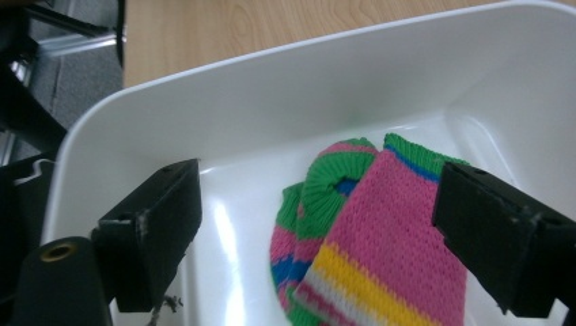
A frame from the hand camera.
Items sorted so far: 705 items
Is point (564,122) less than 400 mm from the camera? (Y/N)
Y.

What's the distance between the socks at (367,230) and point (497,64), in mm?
The direct distance between the socks at (367,230) and point (497,64) works out to 139 mm.

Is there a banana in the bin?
No, there is no banana in the bin.

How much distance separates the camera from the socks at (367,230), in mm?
Relative to the camera, the socks at (367,230) sits at a depth of 162 mm.

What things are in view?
Striped knitted items, white bin, wooden surface, black gripper fingers

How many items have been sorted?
705 items

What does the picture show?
Colourful striped knitted items lie in a white bin on a wooden surface, with black gripper fingers reaching in.

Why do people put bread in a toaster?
They do it to make the bread warm, brown and crisp.

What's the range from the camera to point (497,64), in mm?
Point (497,64) sits 188 mm from the camera.

